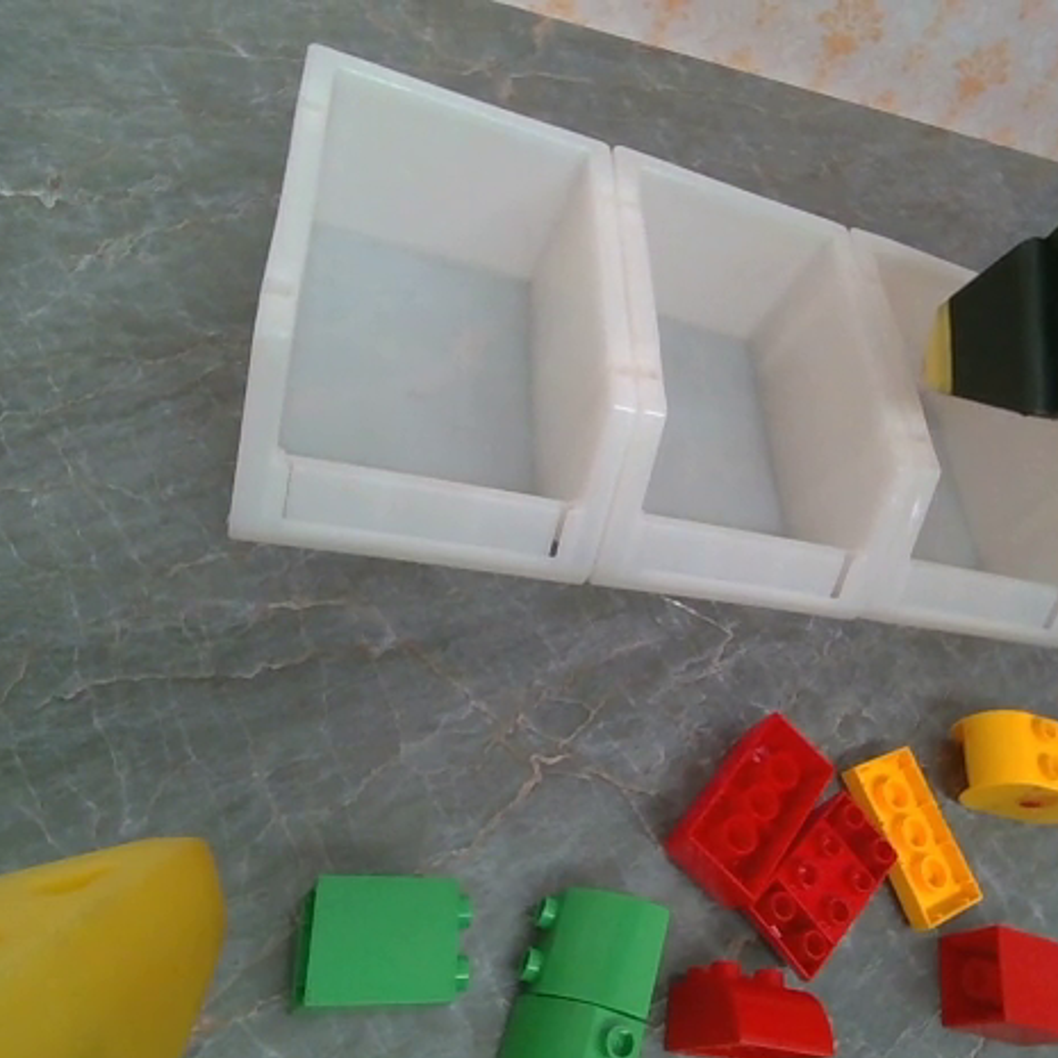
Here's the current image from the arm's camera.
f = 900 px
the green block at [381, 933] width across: 4.1 centimeters
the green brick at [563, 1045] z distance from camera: 24.7 centimeters
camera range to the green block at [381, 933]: 23.5 centimeters
